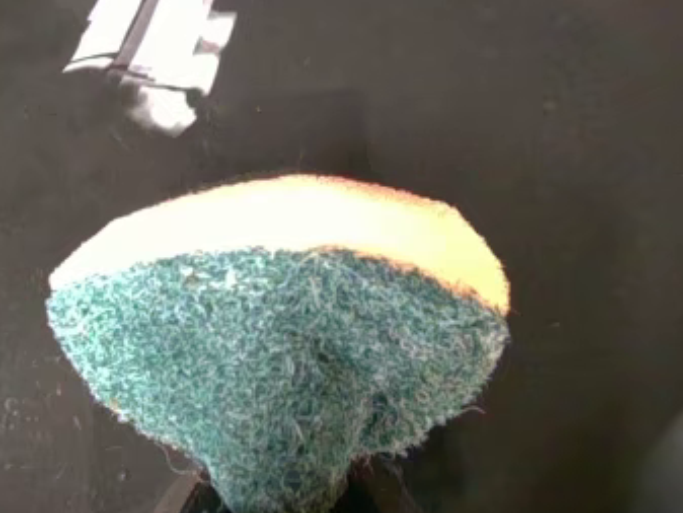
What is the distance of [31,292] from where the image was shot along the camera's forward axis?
0.351 feet

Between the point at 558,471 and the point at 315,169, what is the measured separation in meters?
0.07

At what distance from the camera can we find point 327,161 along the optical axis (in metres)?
0.11

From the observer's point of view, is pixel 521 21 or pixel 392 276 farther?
pixel 521 21

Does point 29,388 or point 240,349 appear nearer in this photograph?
point 240,349

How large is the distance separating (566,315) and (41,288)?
89mm

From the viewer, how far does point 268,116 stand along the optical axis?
10.7 cm

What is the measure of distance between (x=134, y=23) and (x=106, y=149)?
0.068 feet

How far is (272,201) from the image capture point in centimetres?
7.3

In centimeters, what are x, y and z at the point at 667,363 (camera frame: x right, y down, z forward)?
(5.6, 1.8, 11.8)

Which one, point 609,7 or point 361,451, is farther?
point 609,7

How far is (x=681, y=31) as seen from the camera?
0.363 ft

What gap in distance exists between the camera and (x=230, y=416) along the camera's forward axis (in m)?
0.07

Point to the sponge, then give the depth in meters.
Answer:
(284, 345), 0.072 meters

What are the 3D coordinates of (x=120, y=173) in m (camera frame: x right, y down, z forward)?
(-0.037, -0.014, 0.106)

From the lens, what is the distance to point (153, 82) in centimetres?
10.4

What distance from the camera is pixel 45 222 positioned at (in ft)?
0.35

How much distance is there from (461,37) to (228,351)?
2.60 inches
